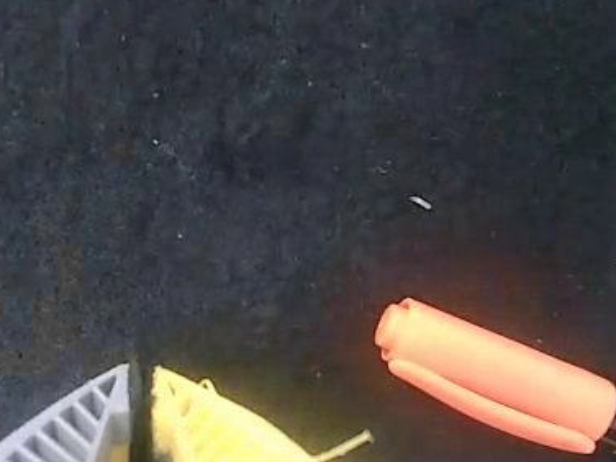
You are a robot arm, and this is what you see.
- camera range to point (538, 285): 5.6 inches
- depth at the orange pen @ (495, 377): 5.1 inches
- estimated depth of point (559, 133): 5.8 inches
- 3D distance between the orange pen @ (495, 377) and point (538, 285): 0.9 inches
